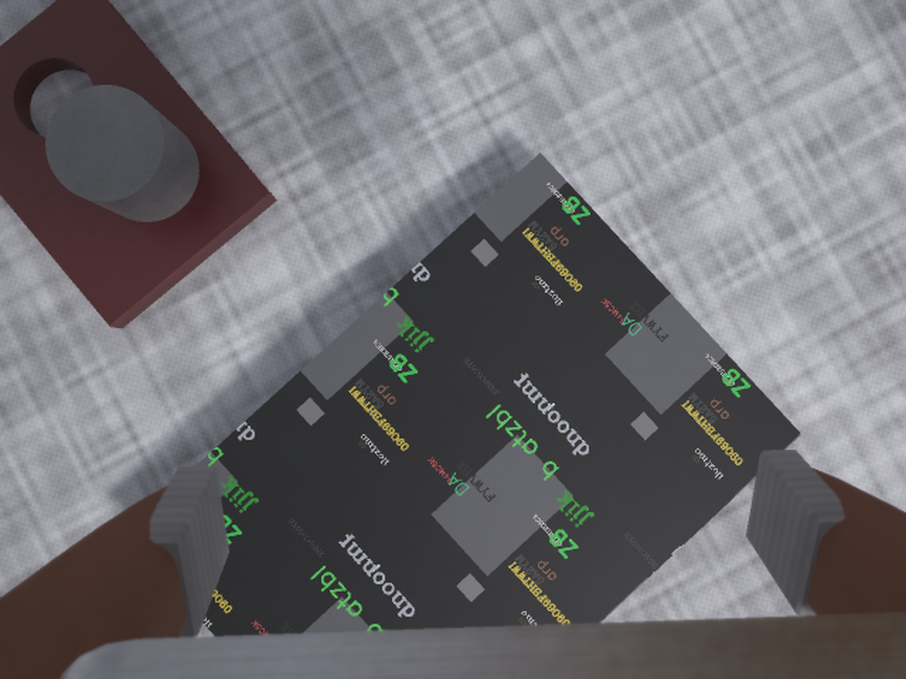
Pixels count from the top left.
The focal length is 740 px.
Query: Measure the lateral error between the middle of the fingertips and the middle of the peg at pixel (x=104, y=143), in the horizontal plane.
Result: 137 mm
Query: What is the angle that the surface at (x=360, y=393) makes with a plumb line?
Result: 90°
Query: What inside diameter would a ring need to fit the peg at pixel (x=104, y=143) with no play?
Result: 34 mm
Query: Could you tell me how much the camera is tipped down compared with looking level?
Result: 88°
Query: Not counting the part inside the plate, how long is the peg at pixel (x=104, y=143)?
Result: 30 mm
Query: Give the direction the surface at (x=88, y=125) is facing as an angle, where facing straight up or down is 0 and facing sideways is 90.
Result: 0°
